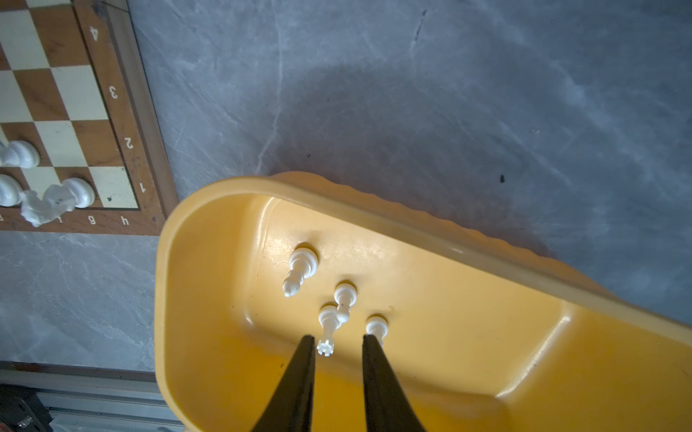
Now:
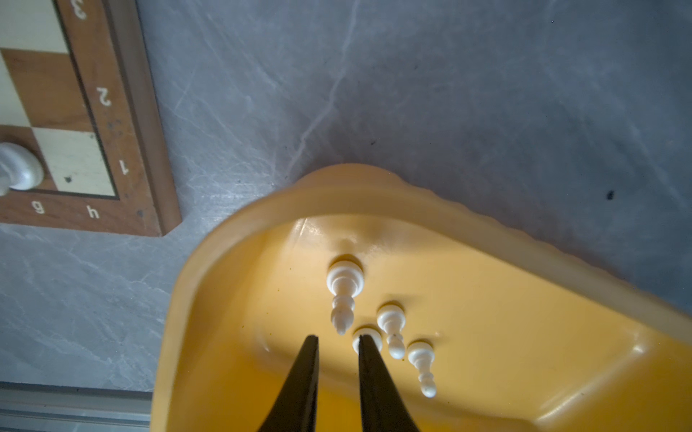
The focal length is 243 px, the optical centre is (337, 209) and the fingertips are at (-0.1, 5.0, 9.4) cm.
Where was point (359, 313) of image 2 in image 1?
[322, 292]
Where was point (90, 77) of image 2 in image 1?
[120, 132]
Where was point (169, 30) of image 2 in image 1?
[167, 96]
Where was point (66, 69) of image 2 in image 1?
[107, 128]
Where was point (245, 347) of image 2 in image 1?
[237, 324]
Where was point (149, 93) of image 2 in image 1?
[157, 137]
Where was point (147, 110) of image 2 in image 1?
[156, 149]
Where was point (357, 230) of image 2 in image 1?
[307, 223]
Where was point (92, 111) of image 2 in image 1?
[122, 153]
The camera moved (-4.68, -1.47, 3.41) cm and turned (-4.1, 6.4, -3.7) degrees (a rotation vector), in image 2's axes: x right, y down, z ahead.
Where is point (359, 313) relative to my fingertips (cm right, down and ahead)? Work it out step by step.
In image 1: (322, 292)
Lens distortion: small
With the camera's turn undone = (322, 292) rotated by (4.1, -6.4, 3.7) degrees = (290, 272)
Disparity in x = 290 - 359 = -69 px
Pixels from centre = 290 - 337 = -47 px
Depth = (focal length * move right - pixels from centre * move ahead) / disparity = (243 * (-4.68) - (-47) * 3.41) / (-69) = (-1137.24 - (-160.27)) / (-69) = -976.97 / (-69) = 14.2 cm
Right of the camera ~ 1.3 cm
Down from the camera ~ 5.7 cm
Offset = (right, down, depth) - fingertips = (1.3, 5.7, 14.2) - (-0.1, 5.0, 9.4) = (1.4, 0.7, 4.8) cm
If I closed now, would that point be between the fingertips? no
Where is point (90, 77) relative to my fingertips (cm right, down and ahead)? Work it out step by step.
In image 1: (120, 132)
Lens distortion: small
With the camera's turn undone = (120, 132) rotated by (4.1, -6.4, 3.7) degrees = (65, 85)
Disparity in x = 65 - 90 = -25 px
Pixels from centre = 65 - 337 = -272 px
Depth = (focal length * move right - pixels from centre * move ahead) / disparity = (243 * (-4.68) - (-272) * 3.41) / (-25) = (-1137.24 - (-927.52)) / (-25) = -209.72 / (-25) = 8.4 cm
Right of the camera ~ -8.6 cm
Down from the camera ~ -4.3 cm
Offset = (right, down, depth) - fingertips = (-8.6, -4.3, 8.4) - (-0.1, 5.0, 9.4) = (-8.5, -9.3, -1.0) cm
If I closed now, would that point be between the fingertips? no
